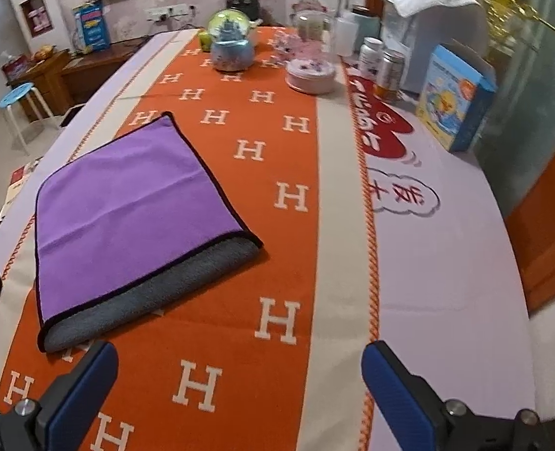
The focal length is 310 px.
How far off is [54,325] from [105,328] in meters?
0.065

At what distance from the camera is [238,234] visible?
13.40 inches

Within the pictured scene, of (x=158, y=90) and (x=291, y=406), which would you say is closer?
(x=291, y=406)

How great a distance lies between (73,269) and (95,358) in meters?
0.319

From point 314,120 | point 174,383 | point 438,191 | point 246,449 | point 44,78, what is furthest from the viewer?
point 44,78

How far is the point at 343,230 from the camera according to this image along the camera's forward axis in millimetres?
387

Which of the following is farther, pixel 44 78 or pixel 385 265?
pixel 44 78

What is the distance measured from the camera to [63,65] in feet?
5.885

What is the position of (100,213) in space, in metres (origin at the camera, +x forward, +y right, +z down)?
(0.387, -0.254, -0.023)

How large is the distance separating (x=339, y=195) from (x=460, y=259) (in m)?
0.198

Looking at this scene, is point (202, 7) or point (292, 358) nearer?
point (292, 358)

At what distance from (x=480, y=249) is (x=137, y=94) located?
74.2 cm

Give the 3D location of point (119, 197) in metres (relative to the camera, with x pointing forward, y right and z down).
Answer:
(0.405, -0.232, -0.046)

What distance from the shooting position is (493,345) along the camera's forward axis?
297 mm

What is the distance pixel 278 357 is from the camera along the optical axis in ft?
0.947

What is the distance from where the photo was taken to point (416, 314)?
32.2cm

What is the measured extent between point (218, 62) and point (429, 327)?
2.189 feet

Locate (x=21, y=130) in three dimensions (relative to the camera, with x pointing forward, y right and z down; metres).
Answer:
(1.896, -2.223, -0.935)

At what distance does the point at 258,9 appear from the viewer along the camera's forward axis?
1640mm

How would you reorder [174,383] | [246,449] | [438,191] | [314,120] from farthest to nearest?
[314,120] → [438,191] → [174,383] → [246,449]

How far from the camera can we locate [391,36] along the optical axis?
60.0 cm

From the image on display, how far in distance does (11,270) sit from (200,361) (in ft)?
1.110

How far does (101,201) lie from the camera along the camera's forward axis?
0.400 metres
